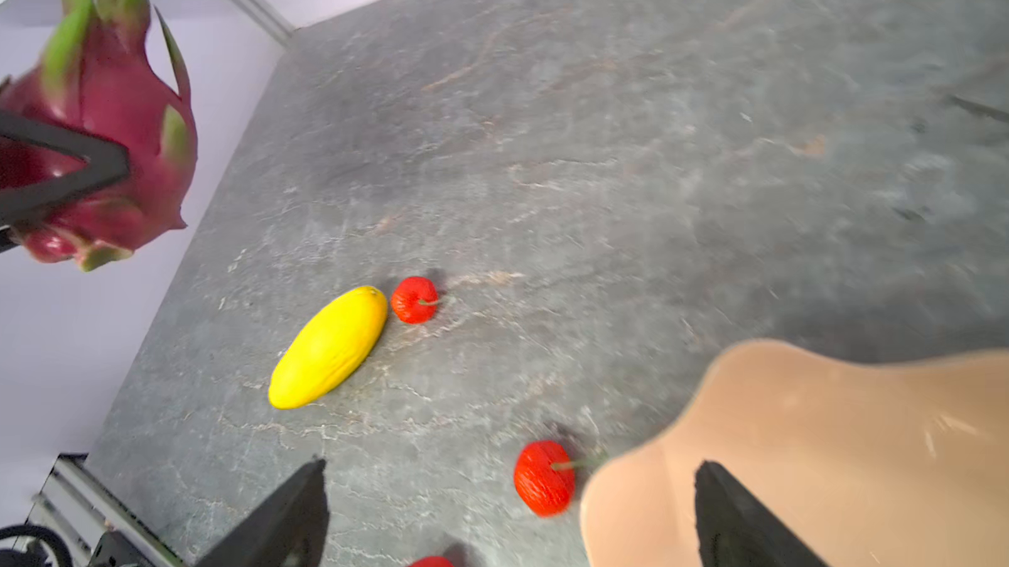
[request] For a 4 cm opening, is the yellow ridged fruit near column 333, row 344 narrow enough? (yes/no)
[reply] No.
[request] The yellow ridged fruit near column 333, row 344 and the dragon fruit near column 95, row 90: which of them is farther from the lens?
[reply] yellow ridged fruit
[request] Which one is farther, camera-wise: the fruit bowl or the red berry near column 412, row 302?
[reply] red berry
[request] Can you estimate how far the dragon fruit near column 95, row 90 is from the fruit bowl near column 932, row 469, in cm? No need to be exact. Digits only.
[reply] 43
